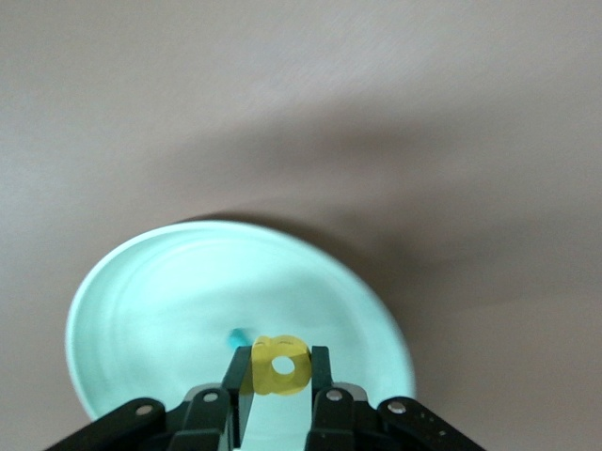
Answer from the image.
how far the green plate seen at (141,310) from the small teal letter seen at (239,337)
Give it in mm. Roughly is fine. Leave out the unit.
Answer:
60
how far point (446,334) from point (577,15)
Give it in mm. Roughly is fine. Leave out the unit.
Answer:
162
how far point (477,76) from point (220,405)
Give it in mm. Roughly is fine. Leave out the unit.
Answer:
169
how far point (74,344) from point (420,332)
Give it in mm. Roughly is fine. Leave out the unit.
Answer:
201
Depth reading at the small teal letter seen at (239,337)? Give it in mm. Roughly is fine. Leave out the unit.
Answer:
209
